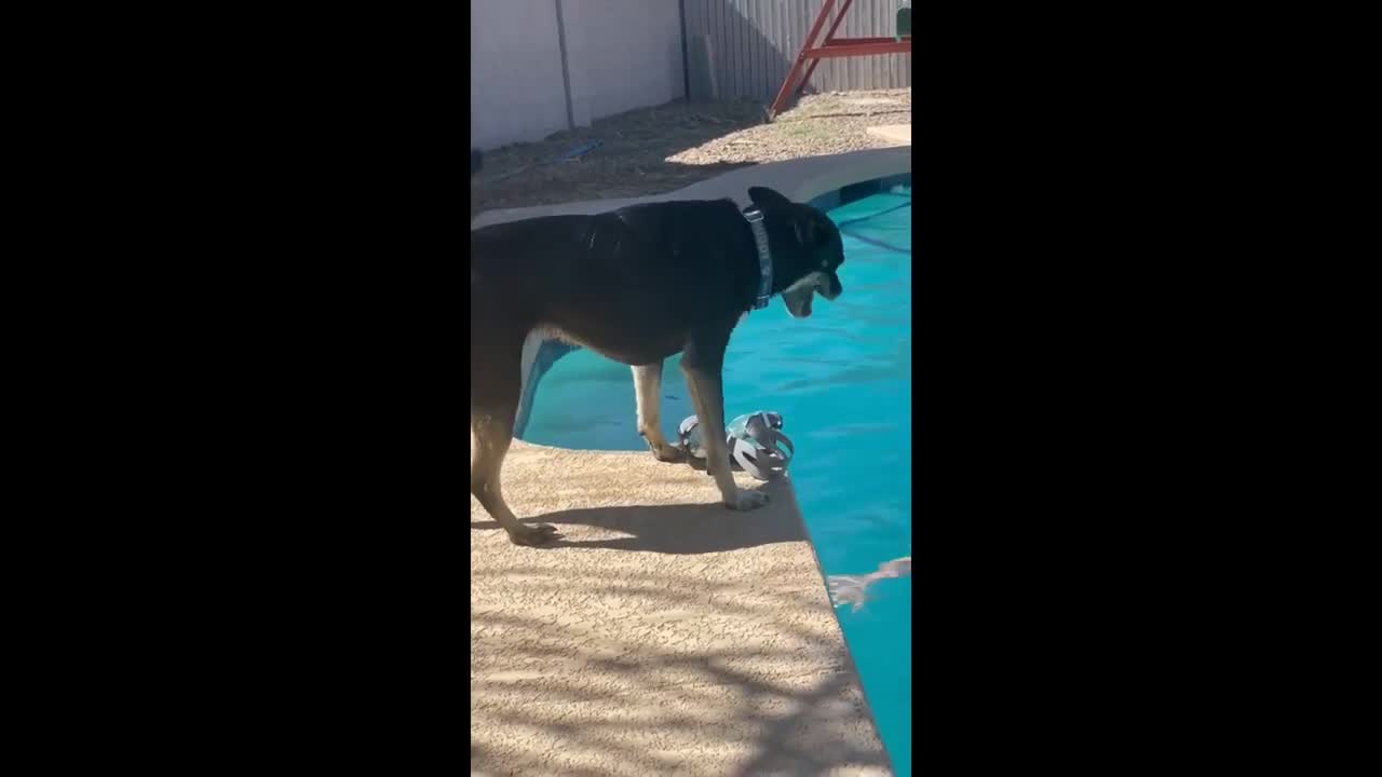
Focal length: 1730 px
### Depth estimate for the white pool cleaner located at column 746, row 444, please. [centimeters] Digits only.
358

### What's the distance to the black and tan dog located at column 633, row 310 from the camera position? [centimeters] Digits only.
332

